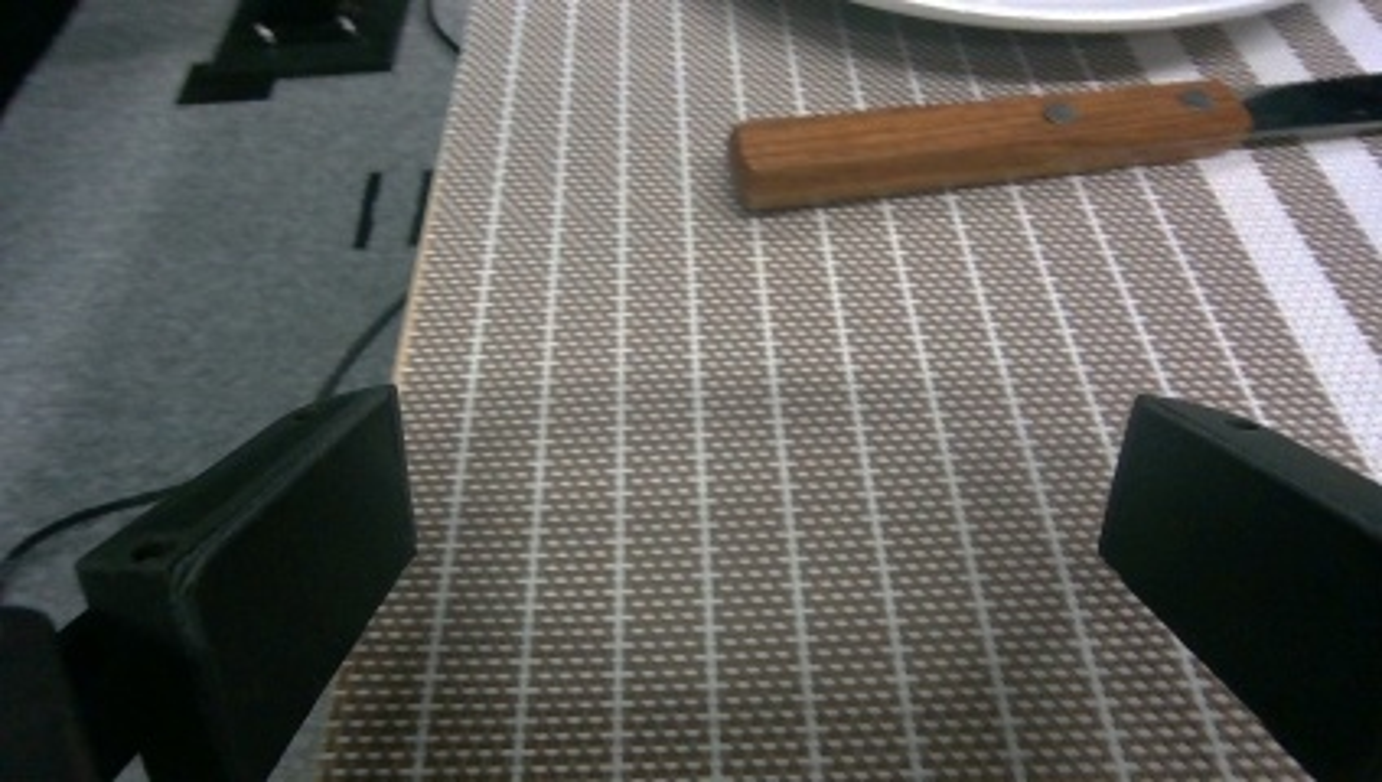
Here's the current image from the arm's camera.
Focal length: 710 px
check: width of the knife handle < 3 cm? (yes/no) Yes
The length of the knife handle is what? 10.0 cm
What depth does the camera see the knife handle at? 12.7 cm
